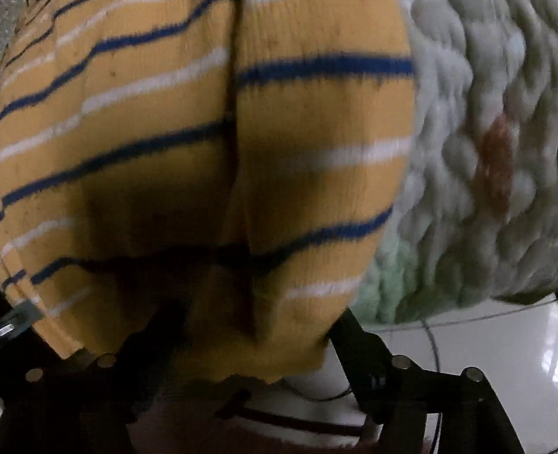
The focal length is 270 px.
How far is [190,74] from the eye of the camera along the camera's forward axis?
69 mm

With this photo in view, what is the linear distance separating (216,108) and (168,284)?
74 mm

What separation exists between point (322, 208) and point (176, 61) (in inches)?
2.47

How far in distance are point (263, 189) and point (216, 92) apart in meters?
0.033

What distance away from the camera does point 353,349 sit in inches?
3.19

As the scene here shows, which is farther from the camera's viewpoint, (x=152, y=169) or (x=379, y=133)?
(x=152, y=169)

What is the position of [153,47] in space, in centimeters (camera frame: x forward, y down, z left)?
(6.6, -5.8, 3.8)

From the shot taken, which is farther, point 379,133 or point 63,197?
point 63,197

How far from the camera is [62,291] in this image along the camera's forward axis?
0.109m

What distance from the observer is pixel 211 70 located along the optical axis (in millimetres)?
68

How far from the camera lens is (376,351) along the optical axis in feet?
0.261

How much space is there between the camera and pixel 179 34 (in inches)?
2.54

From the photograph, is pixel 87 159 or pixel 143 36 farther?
pixel 87 159

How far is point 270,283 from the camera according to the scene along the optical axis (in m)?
0.083

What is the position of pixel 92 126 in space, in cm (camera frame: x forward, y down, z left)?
(7.9, -3.9, 6.9)

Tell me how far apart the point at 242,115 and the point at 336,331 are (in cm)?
7.8

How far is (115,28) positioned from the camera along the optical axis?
0.203ft

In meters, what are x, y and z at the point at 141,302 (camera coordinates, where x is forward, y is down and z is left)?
(0.112, 0.036, 0.064)

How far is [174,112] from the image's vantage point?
75mm

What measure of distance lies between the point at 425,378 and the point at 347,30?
9.8 cm

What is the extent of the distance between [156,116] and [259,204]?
45 millimetres
